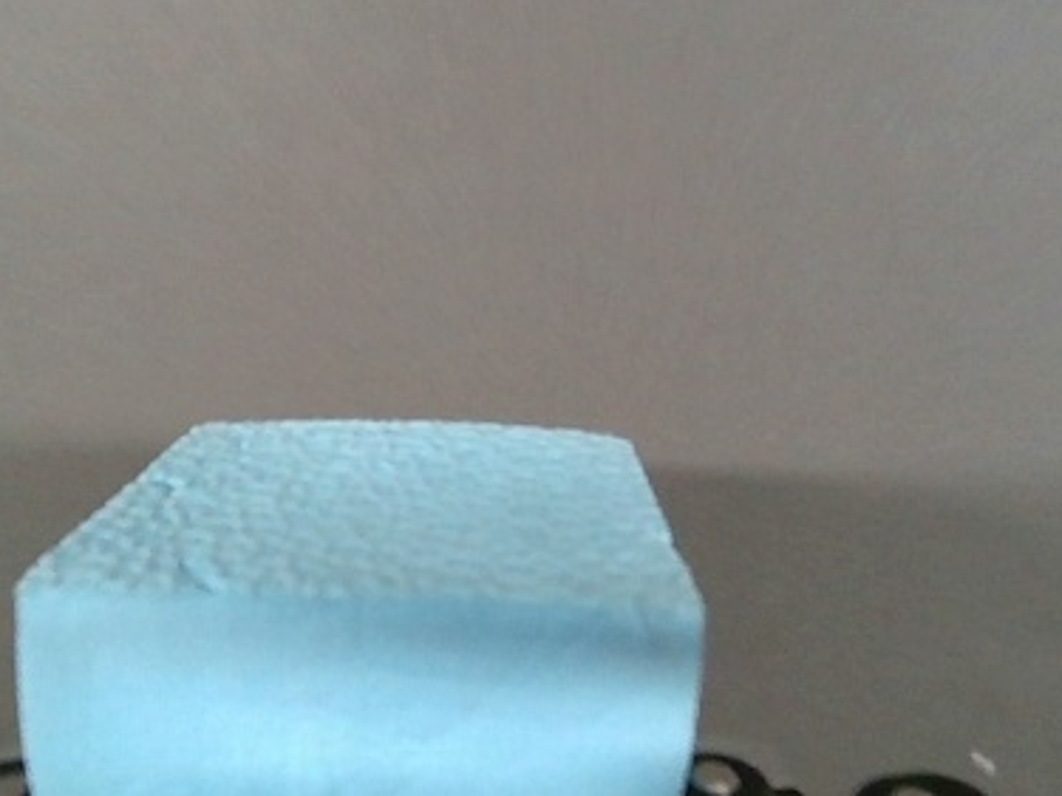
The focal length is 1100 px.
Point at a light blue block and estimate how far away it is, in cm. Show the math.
Position in the image: (361, 678)
Endpoints: (17, 670), (696, 701)
Span in the image = √((696 - 17)² + (701 - 670)²) = 680 px
Real span ≈ 5.8 cm
Distance from the camera = focal length × real span / span in the image = 1100 × 5.8 / 680 = 9.4 cm
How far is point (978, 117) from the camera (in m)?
0.225
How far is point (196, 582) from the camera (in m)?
0.095
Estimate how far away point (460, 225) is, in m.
0.238
